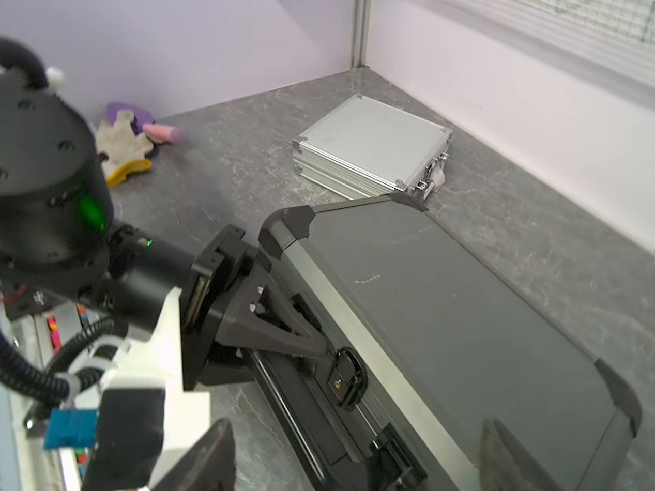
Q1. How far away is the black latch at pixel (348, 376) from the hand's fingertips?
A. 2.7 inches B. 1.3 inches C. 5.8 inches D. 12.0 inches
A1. C.

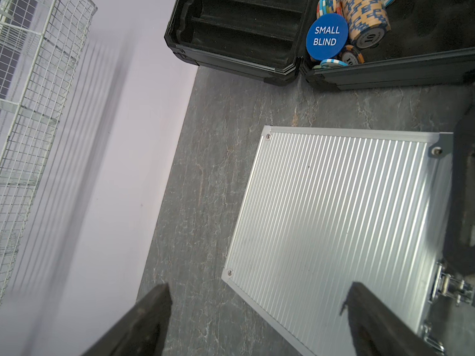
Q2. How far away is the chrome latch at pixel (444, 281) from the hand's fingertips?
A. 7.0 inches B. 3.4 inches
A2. A.

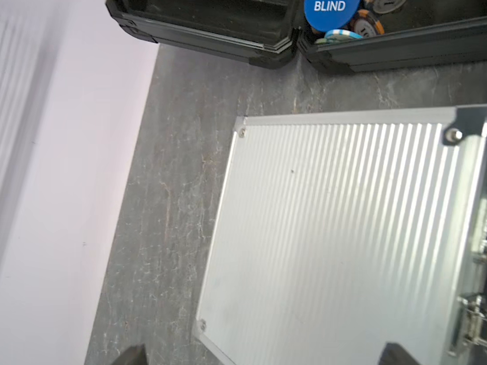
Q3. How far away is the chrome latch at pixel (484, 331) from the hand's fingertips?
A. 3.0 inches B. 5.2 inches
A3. B.

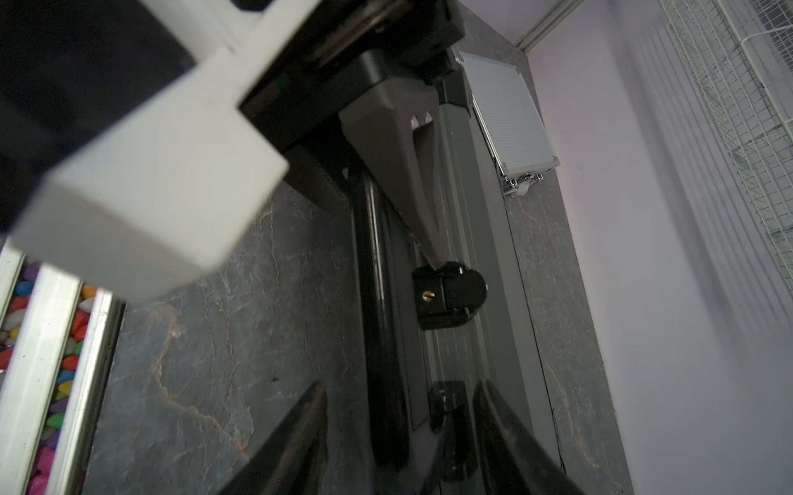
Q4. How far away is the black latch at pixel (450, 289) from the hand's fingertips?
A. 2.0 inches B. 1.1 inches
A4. A.

